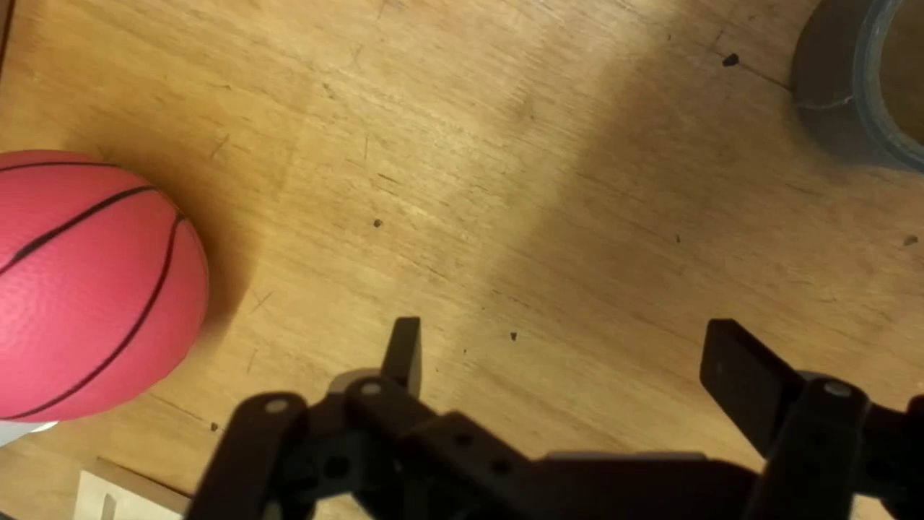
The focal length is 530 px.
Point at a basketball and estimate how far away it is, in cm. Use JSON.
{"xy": [94, 289], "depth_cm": 20.0}
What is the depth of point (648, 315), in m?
0.27
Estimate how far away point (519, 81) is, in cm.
24.5
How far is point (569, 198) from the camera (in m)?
0.26
